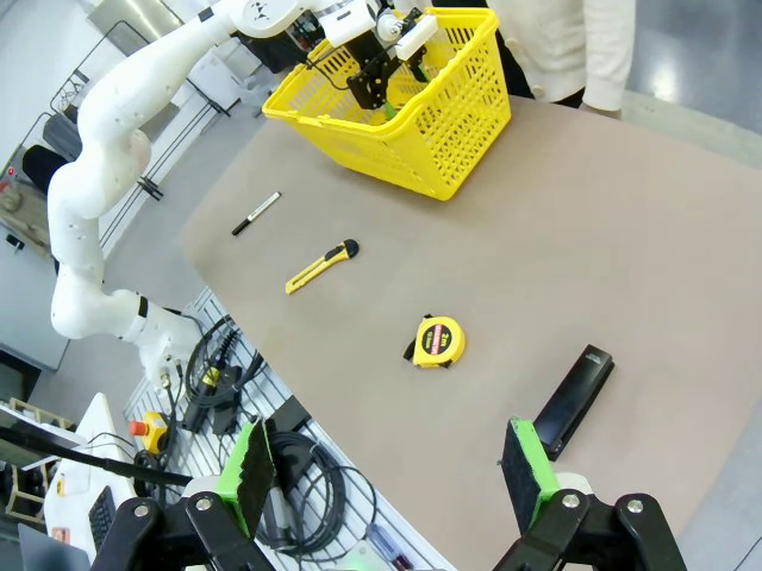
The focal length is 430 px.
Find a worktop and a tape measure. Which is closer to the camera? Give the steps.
Worktop: at (620, 238), depth ≈ 45.6 cm
Tape measure: at (436, 342), depth ≈ 50.2 cm
Comparison: 45.6 < 50.2
Closer to the camera: worktop
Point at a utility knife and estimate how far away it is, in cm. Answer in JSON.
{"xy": [322, 265], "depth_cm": 68.6}
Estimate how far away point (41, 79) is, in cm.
274.1
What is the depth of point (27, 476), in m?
2.288
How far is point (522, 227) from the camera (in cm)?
53.5
